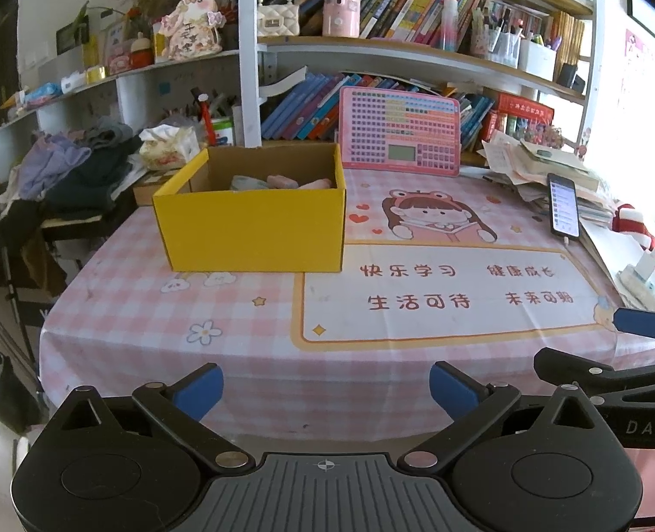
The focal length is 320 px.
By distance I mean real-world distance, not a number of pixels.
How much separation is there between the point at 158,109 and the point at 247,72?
0.49 meters

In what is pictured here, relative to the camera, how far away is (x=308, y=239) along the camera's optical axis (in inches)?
15.46

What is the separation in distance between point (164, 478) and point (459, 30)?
3.168 ft

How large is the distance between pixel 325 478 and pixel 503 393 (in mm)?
60

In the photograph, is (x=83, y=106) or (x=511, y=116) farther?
(x=83, y=106)

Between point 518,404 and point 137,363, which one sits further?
point 137,363

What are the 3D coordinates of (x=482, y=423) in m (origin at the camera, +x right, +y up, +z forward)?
(0.039, -0.039, 0.067)

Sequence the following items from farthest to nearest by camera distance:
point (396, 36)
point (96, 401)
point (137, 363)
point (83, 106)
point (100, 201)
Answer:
point (83, 106) > point (396, 36) > point (100, 201) > point (137, 363) > point (96, 401)

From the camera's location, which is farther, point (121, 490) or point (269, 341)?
point (269, 341)

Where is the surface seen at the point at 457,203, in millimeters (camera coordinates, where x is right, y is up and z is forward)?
(272, 135, 634)

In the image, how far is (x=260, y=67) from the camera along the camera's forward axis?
2.778 ft

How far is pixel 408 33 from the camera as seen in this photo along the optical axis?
0.65m

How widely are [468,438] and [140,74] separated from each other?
115.3cm

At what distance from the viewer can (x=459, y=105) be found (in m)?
0.72

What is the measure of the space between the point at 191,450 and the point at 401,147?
0.80 metres

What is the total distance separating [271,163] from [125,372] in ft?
1.32

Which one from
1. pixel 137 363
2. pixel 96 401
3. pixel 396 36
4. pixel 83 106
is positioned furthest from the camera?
pixel 83 106

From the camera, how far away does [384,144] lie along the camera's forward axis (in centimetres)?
75.0

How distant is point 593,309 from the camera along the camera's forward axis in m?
0.38

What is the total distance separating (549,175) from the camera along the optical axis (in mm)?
583

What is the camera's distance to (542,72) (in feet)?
1.96

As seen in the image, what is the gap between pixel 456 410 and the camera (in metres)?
0.10

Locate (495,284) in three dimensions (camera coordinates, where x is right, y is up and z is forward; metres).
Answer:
(0.240, -0.024, 0.417)
